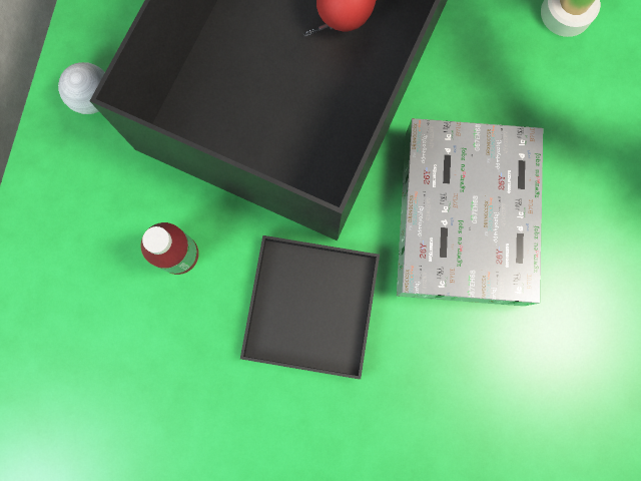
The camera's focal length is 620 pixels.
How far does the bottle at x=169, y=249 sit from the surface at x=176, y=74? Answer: The distance separating the surface at x=176, y=74 and the bottle at x=169, y=249 is roughly 27.3 centimetres.
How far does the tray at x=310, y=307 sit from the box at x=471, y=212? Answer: The distance separating the box at x=471, y=212 and the tray at x=310, y=307 is roughly 23.5 centimetres.
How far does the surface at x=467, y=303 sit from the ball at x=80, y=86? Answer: The distance separating the ball at x=80, y=86 and the surface at x=467, y=303 is roughly 56.8 centimetres.
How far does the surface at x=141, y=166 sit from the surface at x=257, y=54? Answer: The distance separating the surface at x=257, y=54 and the surface at x=141, y=166 is roughly 22.3 centimetres.
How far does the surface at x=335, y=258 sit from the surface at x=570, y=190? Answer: The distance separating the surface at x=570, y=190 and the surface at x=335, y=258 is roughly 32.9 centimetres.
